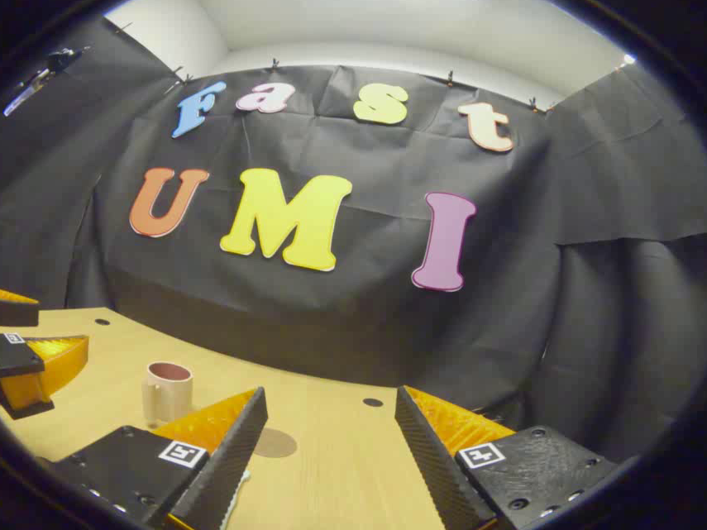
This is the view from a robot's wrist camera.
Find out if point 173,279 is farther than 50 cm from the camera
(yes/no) Yes
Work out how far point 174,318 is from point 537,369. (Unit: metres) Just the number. 1.157
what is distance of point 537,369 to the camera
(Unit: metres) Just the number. 0.597
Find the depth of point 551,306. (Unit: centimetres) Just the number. 62.7
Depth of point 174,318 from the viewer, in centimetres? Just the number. 71.1
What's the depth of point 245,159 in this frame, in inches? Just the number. 31.3
